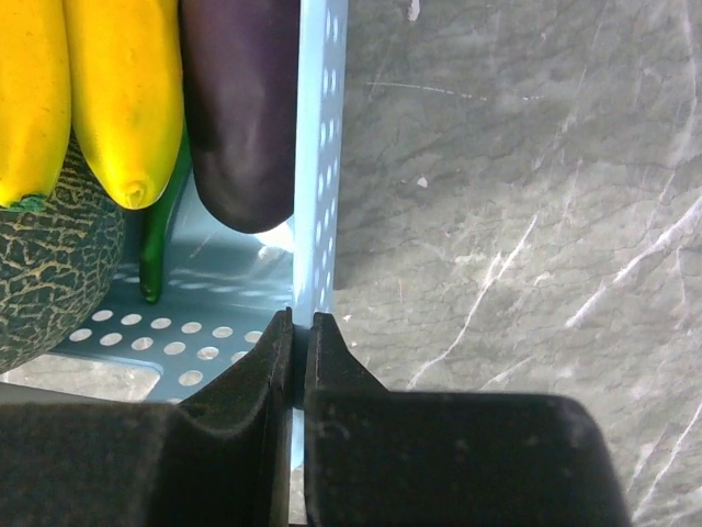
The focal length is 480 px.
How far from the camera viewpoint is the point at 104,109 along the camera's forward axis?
0.402ft

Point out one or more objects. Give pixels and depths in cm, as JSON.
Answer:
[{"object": "basket", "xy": [318, 165], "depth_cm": 11.7}]

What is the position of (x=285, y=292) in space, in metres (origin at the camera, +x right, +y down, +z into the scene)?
(-0.030, 0.013, 0.217)

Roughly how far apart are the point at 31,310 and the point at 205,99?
0.083 metres

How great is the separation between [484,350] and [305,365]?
16.2 cm

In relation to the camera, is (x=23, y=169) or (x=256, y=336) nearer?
(x=23, y=169)

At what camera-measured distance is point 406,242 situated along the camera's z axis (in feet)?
0.722

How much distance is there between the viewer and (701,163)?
7.84 inches

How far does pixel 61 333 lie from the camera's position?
15.8cm

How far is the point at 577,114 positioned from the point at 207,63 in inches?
5.71

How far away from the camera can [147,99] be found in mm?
128

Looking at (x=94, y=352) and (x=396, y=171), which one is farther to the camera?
(x=396, y=171)

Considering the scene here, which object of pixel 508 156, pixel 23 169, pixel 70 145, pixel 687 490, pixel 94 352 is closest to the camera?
pixel 23 169

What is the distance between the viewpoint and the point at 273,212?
0.162m

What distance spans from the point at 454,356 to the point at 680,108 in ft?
0.465

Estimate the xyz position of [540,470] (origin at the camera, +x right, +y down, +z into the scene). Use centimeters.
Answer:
(1.2, 1.3, 3.1)

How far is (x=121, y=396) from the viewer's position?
0.266m

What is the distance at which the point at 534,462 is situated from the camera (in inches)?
1.23
